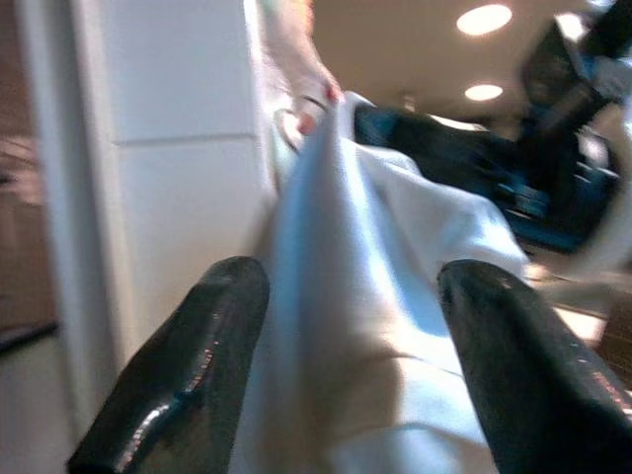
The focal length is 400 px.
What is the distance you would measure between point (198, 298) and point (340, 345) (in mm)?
40

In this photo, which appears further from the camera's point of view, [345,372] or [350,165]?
[350,165]

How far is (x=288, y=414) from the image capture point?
0.098 m

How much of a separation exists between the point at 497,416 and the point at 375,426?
0.026 metres

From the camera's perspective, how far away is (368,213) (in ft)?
0.387

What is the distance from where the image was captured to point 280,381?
10.2cm

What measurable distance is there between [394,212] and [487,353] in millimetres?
63

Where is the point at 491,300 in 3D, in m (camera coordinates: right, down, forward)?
(0.033, 0.012, 0.077)

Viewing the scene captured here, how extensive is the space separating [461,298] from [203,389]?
0.188ft

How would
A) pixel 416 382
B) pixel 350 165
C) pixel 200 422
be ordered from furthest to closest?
pixel 350 165 → pixel 416 382 → pixel 200 422

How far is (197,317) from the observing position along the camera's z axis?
7.0cm

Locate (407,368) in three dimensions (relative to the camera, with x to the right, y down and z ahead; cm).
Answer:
(2.0, 3.0, 9.2)

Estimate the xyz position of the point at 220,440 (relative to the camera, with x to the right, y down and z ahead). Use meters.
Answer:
(-0.017, 0.035, 0.068)

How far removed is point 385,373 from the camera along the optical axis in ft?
0.299

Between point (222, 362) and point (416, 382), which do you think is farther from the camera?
point (416, 382)

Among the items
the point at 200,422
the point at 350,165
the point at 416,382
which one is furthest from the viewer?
the point at 350,165

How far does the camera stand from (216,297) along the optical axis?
0.074m

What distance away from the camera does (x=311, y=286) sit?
0.363 feet

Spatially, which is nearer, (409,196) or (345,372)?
(345,372)

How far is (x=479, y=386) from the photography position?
0.080 meters

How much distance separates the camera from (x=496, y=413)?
0.238 ft

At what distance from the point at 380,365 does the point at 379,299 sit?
0.057 feet
